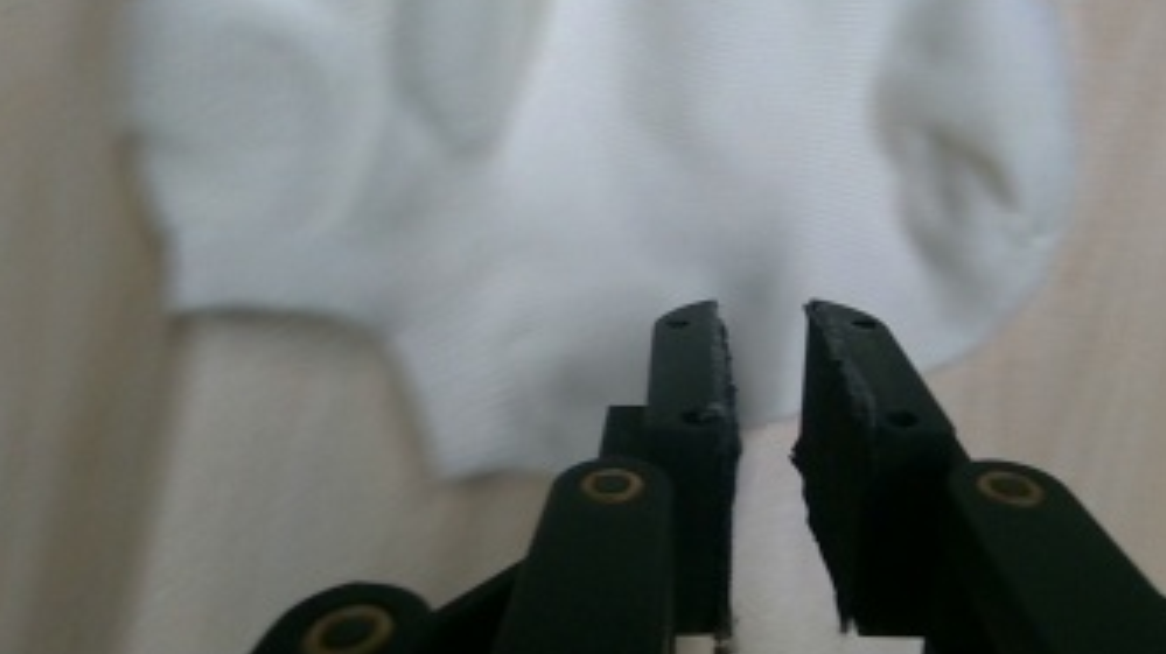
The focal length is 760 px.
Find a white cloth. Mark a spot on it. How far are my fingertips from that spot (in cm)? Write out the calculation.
Where the fingertips would meet: at (761, 366), depth: about 11.4 cm
White cloth: at (509, 134), depth: about 12.1 cm
Ahead = object depth - fingertip depth = 12.1 - 11.4 = 0.7 cm
Right of the fingertips: about -3.9 cm
Down from the fingertips: about -3.6 cm
Distance = sqrt(ahead^2 + right^2 + down^2) = sqrt(0.7^2 + (-3.9)^2 + (-3.6)^2) = 5.4 cm
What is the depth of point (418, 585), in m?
0.118
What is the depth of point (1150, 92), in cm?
14.0
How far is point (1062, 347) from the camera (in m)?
0.136
